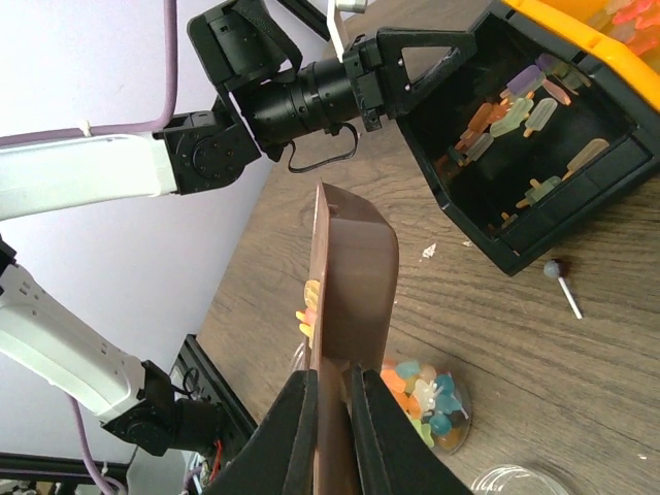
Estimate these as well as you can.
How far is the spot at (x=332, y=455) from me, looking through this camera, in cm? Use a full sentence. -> The depth of the spot at (x=332, y=455) is 8.3 centimeters.
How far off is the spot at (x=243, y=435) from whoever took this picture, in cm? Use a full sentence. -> Measured from the camera, the spot at (x=243, y=435) is 49.2 centimeters away.
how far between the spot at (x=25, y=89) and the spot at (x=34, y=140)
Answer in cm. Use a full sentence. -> The distance separating the spot at (x=25, y=89) and the spot at (x=34, y=140) is roughly 44.1 centimeters.
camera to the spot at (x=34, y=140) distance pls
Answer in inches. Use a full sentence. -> The spot at (x=34, y=140) appears at a camera distance of 12.8 inches.
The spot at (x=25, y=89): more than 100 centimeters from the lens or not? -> no
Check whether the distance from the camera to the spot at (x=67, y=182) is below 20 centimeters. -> no
